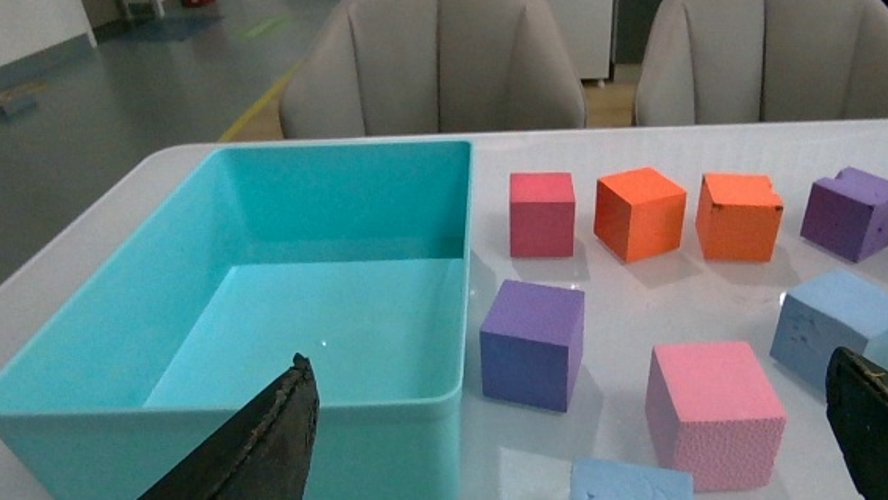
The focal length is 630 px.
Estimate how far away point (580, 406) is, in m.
0.430
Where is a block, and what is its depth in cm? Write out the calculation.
Pixel: (714, 414)
Opposite edges: (711, 343), (720, 489)
Size in pixels = √((720 − 711)² + (489 − 343)²) = 146 px
True size ≈ 8.4 cm
Distance = focal length × true size / size in pixels = 630 × 8.4 / 146 = 36.2 cm
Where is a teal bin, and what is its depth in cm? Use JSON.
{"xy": [326, 253], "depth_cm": 60.2}
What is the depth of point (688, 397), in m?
0.348
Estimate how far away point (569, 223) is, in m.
0.567
